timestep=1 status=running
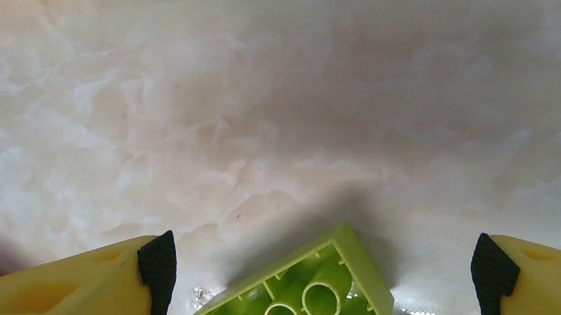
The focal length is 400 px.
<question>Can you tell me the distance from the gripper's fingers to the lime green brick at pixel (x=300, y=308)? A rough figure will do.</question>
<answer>5 centimeters</answer>
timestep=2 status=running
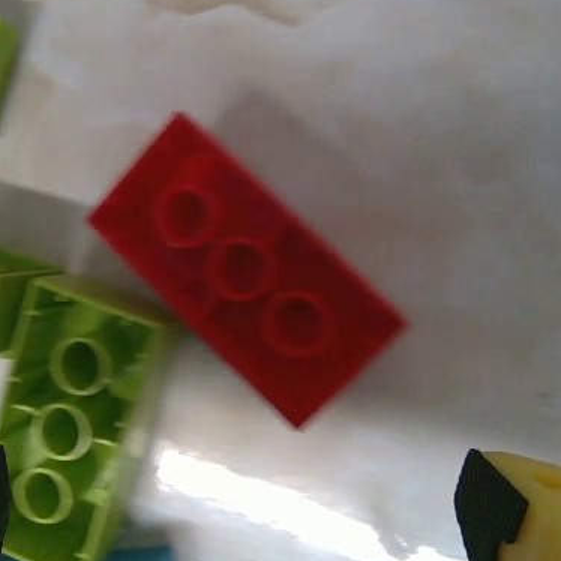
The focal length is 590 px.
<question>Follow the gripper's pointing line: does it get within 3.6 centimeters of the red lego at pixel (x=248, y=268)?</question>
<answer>yes</answer>
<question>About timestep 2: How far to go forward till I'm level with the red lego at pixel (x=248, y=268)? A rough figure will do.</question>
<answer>4 centimeters</answer>
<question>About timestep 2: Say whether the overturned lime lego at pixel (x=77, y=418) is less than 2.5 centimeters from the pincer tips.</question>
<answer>no</answer>
